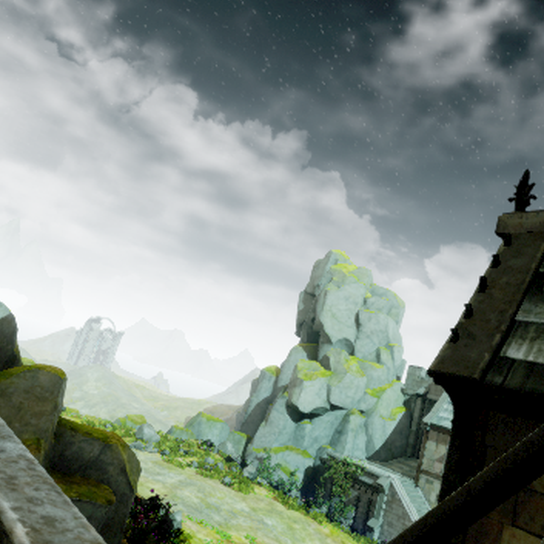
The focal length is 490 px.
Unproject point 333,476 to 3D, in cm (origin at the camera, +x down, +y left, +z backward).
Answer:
(1387, -431, -3370)

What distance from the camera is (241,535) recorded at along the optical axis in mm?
22886

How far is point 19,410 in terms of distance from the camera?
14.3 metres

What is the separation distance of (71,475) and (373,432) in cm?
2633

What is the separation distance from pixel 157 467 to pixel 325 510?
36.8 ft

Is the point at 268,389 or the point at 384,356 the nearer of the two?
the point at 384,356

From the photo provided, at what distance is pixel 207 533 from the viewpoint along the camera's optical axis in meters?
20.7

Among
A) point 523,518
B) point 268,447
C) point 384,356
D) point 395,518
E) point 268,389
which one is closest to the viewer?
point 523,518

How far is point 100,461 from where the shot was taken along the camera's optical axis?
1580 cm

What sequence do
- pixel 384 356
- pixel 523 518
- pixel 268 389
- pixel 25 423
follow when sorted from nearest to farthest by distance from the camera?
pixel 523 518 < pixel 25 423 < pixel 384 356 < pixel 268 389

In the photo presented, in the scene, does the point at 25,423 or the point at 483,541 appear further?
the point at 25,423

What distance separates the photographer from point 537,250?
7612 mm

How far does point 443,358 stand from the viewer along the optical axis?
6.96 metres

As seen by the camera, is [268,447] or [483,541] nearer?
[483,541]

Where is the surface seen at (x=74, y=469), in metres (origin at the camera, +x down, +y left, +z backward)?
(5.91, 5.87, -15.31)

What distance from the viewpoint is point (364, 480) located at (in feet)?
105

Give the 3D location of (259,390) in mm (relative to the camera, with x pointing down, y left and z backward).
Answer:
(10714, 946, -45197)

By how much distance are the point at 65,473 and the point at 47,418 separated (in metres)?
1.86

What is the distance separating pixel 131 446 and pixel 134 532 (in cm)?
1428

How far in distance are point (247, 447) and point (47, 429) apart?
25.9m

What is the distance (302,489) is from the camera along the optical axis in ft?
120

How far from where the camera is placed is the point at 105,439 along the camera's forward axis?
16.1 metres

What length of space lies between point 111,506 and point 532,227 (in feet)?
44.6
